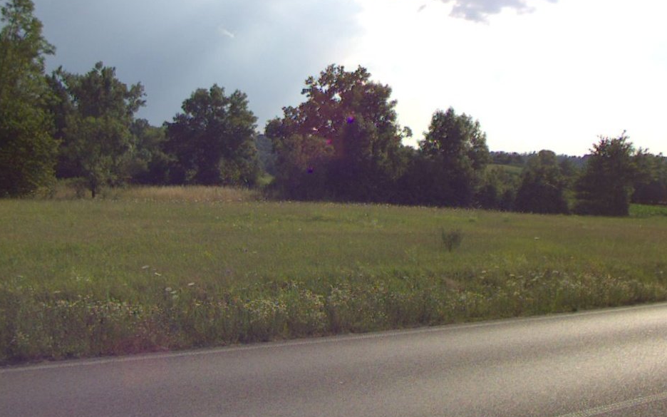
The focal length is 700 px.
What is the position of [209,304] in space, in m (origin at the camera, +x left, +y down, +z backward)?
(1.69, 1.25, -9.34)

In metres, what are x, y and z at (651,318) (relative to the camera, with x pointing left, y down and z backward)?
(-4.85, 1.63, -11.30)

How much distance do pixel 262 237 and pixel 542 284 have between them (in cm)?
570

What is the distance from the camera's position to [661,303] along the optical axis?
43.4 feet

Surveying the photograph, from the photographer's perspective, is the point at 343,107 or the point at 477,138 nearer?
the point at 343,107

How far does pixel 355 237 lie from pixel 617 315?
682 centimetres

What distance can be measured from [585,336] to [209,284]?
16.5 ft

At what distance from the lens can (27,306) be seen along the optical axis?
716 centimetres

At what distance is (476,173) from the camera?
6920 centimetres

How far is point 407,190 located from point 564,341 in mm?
54562

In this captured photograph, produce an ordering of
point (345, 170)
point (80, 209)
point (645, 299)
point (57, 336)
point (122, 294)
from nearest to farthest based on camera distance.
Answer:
1. point (57, 336)
2. point (122, 294)
3. point (645, 299)
4. point (80, 209)
5. point (345, 170)

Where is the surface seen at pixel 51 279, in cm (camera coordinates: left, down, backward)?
(373, 89, -895)

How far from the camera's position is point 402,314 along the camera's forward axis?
10.5 m

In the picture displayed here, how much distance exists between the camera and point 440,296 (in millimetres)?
11360

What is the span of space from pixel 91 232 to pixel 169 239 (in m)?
1.77

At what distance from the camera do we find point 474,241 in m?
18.0

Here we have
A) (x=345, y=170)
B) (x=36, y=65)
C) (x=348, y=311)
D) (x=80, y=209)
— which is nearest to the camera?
(x=348, y=311)

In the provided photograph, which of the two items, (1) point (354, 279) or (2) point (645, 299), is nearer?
(1) point (354, 279)

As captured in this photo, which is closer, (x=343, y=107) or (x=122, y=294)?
(x=122, y=294)

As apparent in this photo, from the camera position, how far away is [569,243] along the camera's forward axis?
1946cm

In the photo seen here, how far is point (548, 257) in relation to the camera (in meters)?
16.0

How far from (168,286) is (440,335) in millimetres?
3471

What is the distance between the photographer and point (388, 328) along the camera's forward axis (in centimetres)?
951
